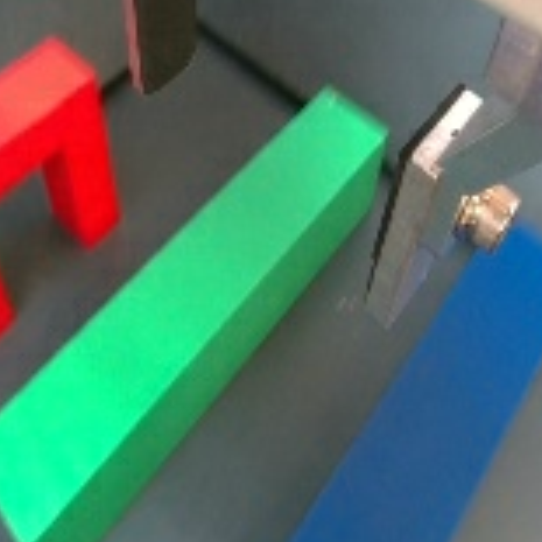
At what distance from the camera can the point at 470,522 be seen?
0.703 ft

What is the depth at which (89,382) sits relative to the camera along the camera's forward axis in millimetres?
189

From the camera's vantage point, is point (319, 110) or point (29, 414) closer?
point (29, 414)

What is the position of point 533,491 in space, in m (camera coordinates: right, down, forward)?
(0.103, 0.065, 0.222)

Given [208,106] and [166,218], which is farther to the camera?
[208,106]

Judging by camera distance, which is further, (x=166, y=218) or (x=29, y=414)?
(x=166, y=218)

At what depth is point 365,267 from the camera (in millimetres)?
271

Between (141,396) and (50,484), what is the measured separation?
0.036m

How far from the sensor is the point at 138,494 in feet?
0.685

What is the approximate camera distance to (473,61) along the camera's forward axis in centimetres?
27.7

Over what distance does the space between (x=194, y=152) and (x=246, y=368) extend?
0.109 metres

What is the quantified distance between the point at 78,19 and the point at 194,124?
81 millimetres

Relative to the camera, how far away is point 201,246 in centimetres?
22.2

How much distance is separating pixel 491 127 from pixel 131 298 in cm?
14.3

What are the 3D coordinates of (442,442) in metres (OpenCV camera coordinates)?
(0.057, 0.043, 0.187)

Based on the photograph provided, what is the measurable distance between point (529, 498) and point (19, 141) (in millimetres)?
225

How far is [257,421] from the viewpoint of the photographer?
227 mm

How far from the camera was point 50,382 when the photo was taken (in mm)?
188

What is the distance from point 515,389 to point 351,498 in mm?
69

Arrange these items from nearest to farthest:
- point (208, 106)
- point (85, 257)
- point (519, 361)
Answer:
point (519, 361) < point (85, 257) < point (208, 106)

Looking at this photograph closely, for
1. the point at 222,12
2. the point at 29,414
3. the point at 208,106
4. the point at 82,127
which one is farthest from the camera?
the point at 222,12

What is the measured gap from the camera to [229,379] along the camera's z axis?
0.765 ft

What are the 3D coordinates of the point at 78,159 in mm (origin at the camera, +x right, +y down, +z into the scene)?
(-84, -37, 235)
